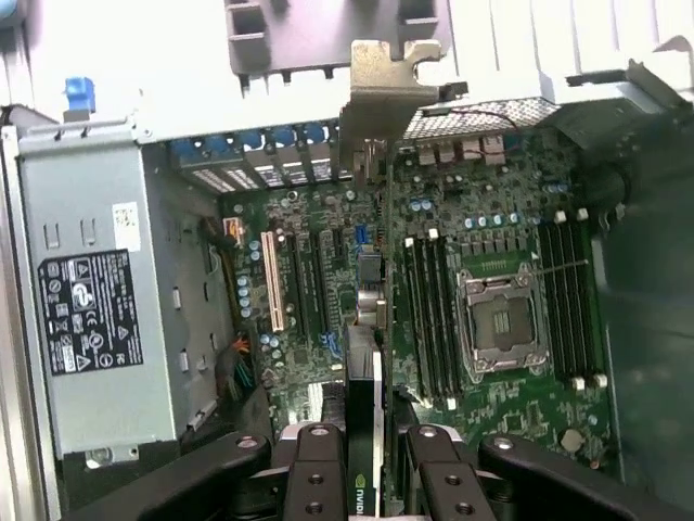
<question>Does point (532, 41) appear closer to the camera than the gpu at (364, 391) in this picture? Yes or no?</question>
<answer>No.</answer>
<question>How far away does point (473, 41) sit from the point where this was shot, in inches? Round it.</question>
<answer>16 inches.</answer>
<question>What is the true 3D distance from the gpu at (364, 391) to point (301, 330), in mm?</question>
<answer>251 millimeters.</answer>
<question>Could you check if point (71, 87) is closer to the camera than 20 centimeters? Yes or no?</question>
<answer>No.</answer>
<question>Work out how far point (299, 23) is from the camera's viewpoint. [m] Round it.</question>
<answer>0.40 meters.</answer>
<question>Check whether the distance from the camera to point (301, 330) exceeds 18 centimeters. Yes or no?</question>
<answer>Yes.</answer>
